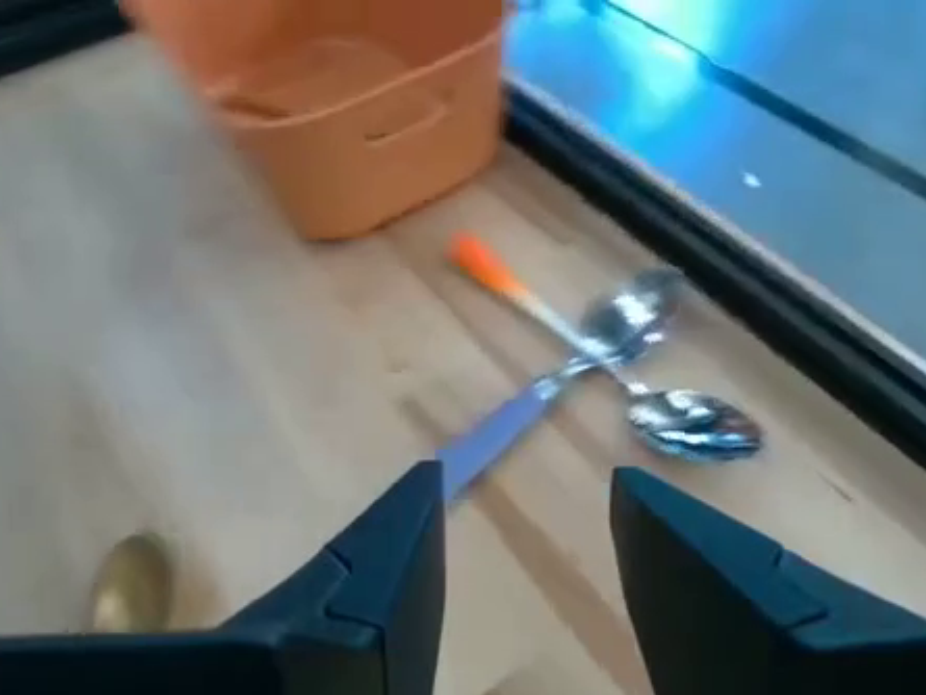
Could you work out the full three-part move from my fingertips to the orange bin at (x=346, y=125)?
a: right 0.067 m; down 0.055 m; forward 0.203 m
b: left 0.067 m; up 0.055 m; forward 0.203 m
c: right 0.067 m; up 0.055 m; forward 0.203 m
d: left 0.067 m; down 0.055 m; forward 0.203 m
b
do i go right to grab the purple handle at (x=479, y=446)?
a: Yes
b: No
b
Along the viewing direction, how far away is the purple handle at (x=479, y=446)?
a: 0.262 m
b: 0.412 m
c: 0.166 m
a
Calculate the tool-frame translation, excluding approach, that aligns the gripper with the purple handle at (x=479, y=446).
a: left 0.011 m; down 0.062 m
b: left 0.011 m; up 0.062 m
a
